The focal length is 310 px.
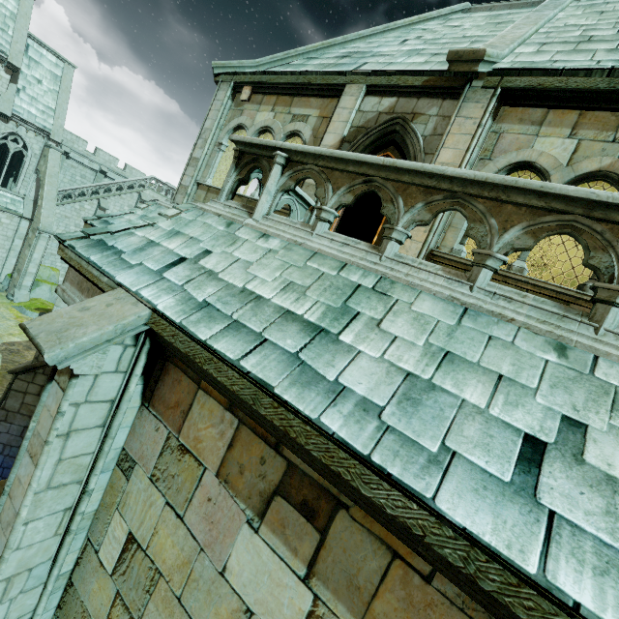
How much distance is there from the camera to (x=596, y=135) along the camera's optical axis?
466 cm

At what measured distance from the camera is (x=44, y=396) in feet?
11.1

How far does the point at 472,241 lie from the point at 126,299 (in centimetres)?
1787

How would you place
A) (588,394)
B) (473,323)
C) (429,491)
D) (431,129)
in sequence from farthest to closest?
(431,129) → (473,323) → (588,394) → (429,491)

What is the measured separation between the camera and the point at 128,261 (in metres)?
4.08

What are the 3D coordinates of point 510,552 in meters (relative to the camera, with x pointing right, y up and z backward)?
(1.04, -1.26, -1.60)

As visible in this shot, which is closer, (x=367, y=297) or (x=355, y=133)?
(x=367, y=297)

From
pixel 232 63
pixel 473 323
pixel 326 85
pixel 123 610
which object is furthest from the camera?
pixel 232 63

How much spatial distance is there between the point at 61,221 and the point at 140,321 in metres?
32.9

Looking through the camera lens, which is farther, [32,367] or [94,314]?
[32,367]

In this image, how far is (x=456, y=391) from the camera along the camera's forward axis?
2.32 metres

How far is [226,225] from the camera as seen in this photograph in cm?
441

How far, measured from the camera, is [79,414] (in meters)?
3.30

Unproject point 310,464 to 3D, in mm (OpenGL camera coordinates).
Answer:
(12, -1234, -2461)

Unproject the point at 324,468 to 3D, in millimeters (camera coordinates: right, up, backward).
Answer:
(114, -1211, -2355)

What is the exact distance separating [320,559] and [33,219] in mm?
31045

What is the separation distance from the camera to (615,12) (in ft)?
23.1

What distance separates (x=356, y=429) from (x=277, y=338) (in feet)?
3.57

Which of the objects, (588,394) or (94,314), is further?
(94,314)

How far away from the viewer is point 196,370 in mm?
3150

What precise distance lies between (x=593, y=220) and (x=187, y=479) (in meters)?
4.55

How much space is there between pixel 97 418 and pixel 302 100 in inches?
311

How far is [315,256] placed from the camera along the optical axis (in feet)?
12.0
